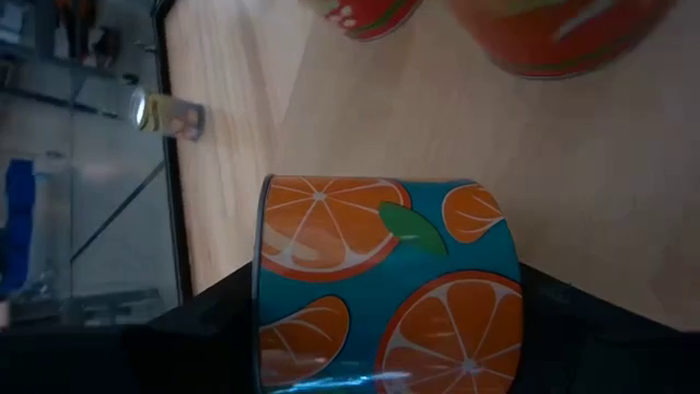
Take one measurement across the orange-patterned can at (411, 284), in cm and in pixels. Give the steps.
Physical span ≈ 5.7 cm
Opposite edges: (253, 284), (520, 284)
Span in the image = 520 - 253 = 267 px
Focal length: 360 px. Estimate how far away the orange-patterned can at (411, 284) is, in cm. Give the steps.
Distance = focal length · physical span / span in the image = 360 · 5.7 / 267 = 7.7 cm
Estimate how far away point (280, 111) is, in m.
0.479
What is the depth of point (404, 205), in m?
0.083
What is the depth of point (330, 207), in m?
0.081
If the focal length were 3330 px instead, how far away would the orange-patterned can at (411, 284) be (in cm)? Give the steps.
Distance = focal length · physical span / span in the image = 3330 · 5.7 / 267 = 71.1 cm
